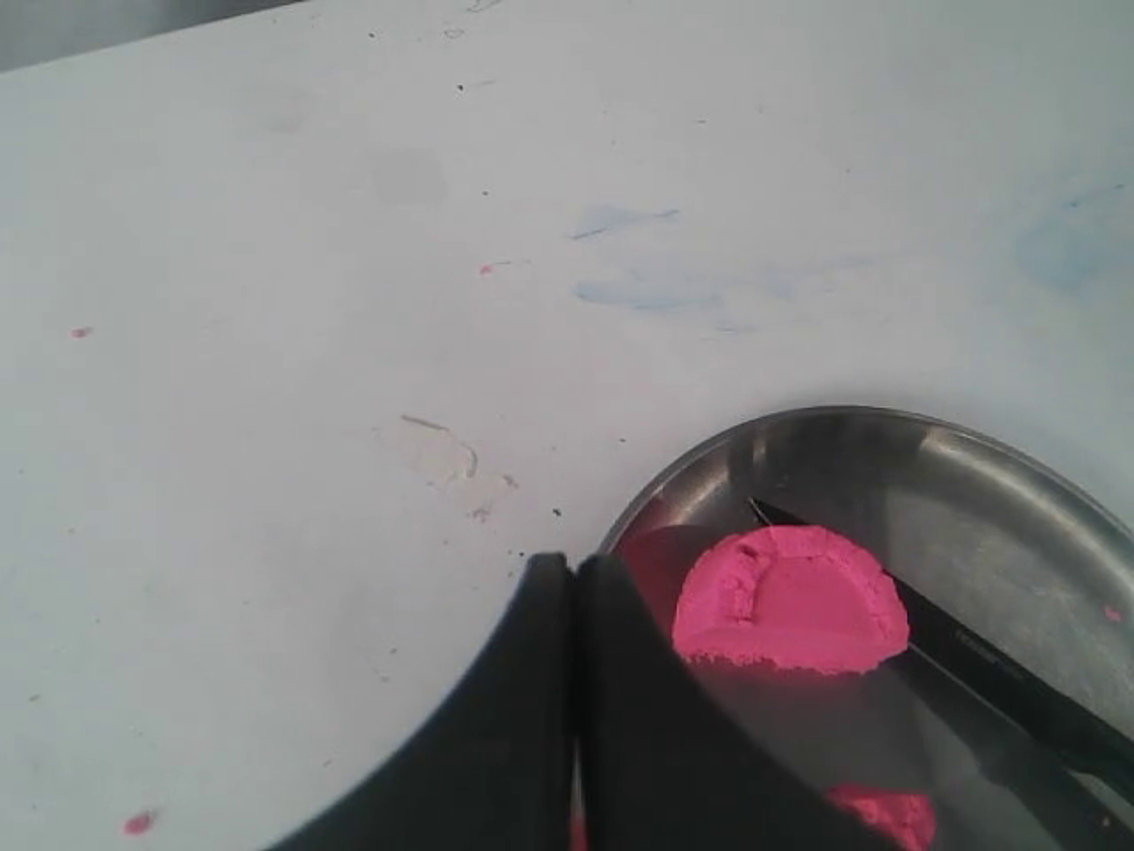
Prompt: In the real world, how wide is the pink dough at (785, 598)? Answer in cm. Just the number.
Response: 4.5

Prompt: Next: overall length of the pink dough at (785, 598). Answer in cm. Just the number.
Response: 7.0

Prompt: depth of the pink dough at (785, 598)
Answer in cm. Just the number.
Response: 27.5

